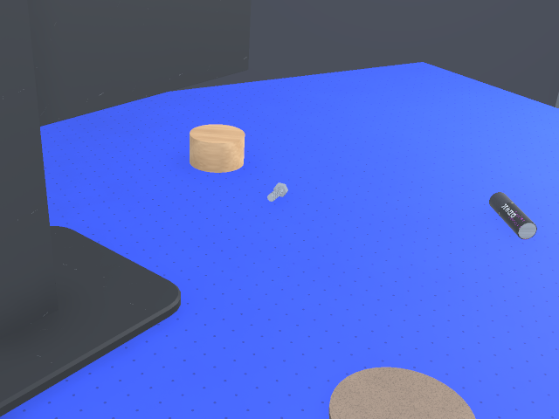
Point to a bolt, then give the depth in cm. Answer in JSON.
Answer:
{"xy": [278, 192], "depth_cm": 67.6}

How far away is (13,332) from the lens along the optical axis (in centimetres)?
44.8

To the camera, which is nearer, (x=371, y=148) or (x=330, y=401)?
(x=330, y=401)

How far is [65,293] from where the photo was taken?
19.39 inches

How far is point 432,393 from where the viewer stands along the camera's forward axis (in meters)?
0.432

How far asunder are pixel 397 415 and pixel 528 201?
37.8 cm

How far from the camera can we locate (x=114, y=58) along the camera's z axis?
1.568 feet

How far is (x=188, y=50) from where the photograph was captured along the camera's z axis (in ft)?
1.753

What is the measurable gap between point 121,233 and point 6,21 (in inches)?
10.19

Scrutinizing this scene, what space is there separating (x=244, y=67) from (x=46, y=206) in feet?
0.769

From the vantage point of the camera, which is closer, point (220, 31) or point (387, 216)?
point (220, 31)

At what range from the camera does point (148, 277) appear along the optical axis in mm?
520

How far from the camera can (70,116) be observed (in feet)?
1.517

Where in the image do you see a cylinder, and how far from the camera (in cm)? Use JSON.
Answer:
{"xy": [217, 147], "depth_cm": 72.1}

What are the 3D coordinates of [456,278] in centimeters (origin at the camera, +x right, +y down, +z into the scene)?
(14.5, 5.6, 56.8)

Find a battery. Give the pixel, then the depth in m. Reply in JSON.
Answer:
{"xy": [513, 216], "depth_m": 0.645}

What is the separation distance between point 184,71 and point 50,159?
274 millimetres

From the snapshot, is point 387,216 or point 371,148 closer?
point 387,216

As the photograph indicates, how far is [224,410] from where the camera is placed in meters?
0.411

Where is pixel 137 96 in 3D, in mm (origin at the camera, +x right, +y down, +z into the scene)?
(-106, -85, 507)
